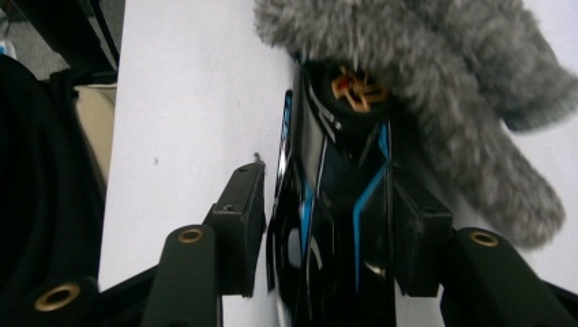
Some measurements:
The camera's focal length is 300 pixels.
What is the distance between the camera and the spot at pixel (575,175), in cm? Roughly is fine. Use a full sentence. From the viewpoint of this photo, the spot at pixel (575,175) is 14 cm away.
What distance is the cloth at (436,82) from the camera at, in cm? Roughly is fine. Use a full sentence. Looking through the camera, the cloth at (436,82) is about 9 cm away.
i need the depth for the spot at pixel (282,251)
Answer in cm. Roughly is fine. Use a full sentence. The camera sees the spot at pixel (282,251) at a depth of 8 cm.
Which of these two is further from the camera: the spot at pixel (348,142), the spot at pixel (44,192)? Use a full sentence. Out of the spot at pixel (348,142) and the spot at pixel (44,192), the one further from the camera is the spot at pixel (44,192).
